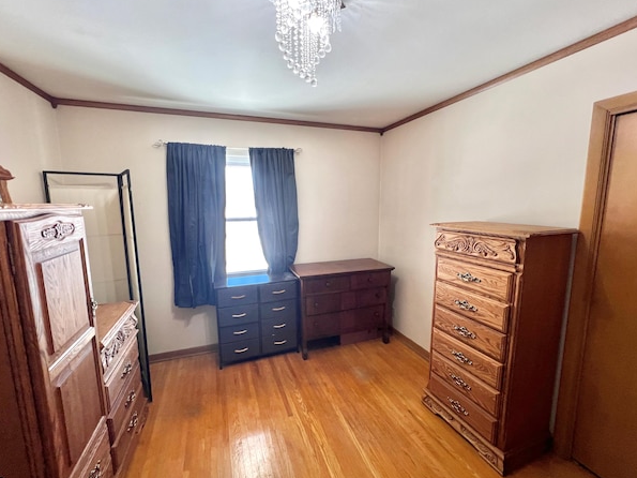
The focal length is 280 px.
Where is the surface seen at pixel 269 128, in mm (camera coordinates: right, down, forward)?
(-529, -1185, 3006)

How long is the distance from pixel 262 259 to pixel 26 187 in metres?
1.98

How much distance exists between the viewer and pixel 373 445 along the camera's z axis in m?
1.86

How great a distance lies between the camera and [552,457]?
1779 millimetres

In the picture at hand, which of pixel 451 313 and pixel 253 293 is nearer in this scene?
pixel 451 313

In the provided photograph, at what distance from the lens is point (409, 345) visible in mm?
3102

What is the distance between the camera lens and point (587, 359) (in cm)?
166

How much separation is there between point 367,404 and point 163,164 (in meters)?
2.82

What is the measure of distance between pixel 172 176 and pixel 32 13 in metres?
1.44

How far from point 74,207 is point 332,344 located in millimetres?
2652

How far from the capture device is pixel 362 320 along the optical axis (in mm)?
3135

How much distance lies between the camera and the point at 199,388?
245 centimetres

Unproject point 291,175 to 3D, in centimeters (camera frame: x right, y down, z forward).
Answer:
(-30, -70, 308)

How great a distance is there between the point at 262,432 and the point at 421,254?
6.93 ft

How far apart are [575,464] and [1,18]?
396 cm

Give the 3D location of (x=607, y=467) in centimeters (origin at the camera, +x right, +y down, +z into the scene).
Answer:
(165, 131, 160)

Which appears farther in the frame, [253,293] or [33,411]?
[253,293]

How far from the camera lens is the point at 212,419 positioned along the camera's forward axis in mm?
2094

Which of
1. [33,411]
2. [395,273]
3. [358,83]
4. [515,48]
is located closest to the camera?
[33,411]

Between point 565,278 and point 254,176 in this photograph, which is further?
point 254,176

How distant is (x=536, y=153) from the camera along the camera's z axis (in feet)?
6.12

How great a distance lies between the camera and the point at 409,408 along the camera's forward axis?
2.20m

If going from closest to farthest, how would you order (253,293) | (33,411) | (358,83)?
(33,411)
(358,83)
(253,293)
